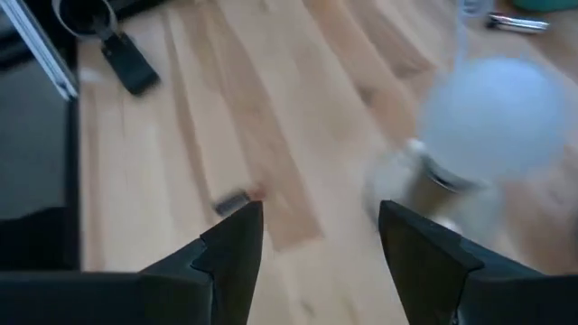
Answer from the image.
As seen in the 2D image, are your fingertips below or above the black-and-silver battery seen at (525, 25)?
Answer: below
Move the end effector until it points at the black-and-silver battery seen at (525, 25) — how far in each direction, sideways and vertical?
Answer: right by 22.0cm, up by 8.3cm
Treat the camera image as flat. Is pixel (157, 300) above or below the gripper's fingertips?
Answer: below
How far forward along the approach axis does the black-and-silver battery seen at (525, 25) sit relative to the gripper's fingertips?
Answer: 22.3cm
